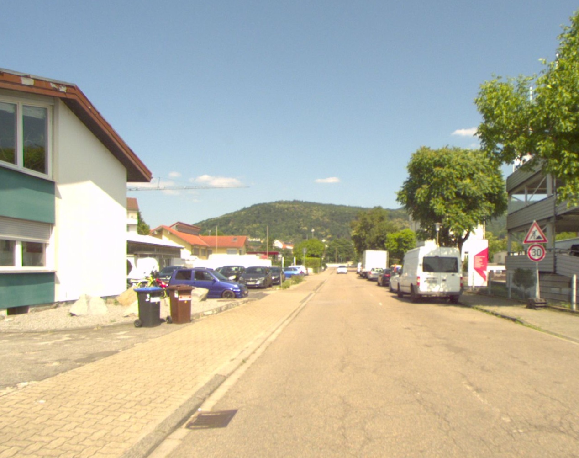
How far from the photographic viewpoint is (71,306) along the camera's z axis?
14188mm

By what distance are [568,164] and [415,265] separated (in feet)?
22.9

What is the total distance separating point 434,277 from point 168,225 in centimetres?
6422

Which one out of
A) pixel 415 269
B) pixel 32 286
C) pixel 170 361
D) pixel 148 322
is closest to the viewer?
pixel 170 361

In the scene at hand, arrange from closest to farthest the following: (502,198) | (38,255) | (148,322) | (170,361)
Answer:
1. (170,361)
2. (148,322)
3. (38,255)
4. (502,198)

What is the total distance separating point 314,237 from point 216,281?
63005 millimetres

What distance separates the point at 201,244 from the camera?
77.8 metres

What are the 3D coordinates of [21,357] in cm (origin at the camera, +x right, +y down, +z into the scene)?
(-453, 226, 766)

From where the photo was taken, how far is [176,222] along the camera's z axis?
7659 centimetres

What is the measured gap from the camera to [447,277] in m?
16.0

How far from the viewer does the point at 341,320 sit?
12.6 metres

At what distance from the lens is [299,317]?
13.8 meters

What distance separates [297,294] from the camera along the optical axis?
24.0 meters

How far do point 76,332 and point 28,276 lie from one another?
325cm

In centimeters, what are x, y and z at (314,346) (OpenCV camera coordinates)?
(60, 252, 869)

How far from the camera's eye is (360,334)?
32.2 feet

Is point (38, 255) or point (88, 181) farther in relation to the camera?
point (88, 181)

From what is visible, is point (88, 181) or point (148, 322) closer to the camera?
point (148, 322)

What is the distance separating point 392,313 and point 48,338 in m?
9.73

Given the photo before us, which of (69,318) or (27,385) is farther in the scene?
(69,318)

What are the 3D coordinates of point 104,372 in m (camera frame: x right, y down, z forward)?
(-2.65, 2.13, 6.34)

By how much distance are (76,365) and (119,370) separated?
2.60 ft

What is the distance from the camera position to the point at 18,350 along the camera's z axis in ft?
27.9
